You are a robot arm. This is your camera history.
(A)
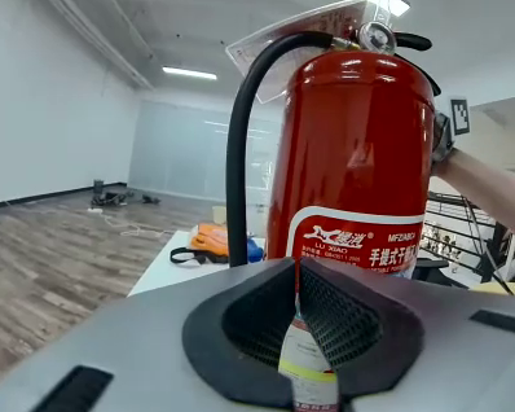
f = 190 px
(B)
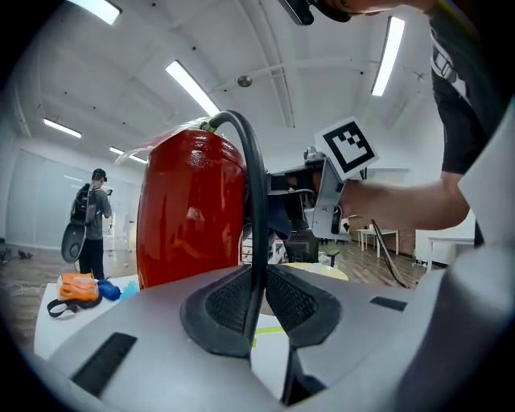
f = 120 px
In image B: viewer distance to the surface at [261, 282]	0.10 m
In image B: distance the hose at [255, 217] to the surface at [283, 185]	0.07 m
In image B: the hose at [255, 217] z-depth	0.10 m
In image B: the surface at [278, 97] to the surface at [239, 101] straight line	0.88 m
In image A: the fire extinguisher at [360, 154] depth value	0.10 m
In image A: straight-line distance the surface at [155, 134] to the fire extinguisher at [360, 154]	5.65 m
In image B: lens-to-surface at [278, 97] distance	1.90 m
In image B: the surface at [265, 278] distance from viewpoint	0.10 m
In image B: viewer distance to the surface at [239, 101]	2.16 m
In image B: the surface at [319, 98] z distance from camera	1.84 m
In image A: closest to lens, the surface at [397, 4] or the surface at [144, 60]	the surface at [397, 4]
